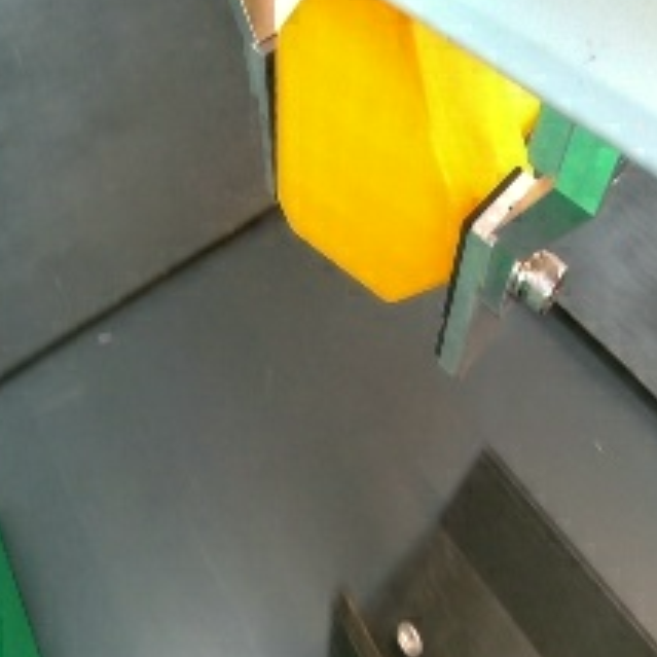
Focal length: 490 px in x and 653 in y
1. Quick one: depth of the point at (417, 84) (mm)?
121 millimetres.
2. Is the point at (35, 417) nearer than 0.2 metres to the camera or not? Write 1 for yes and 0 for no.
0
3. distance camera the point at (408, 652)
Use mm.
Close to 215 millimetres.
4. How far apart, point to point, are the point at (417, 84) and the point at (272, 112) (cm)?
5.4 centimetres
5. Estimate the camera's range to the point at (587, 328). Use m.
I'd say 0.312 metres.
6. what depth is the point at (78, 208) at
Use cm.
Maybe 30.0 centimetres.
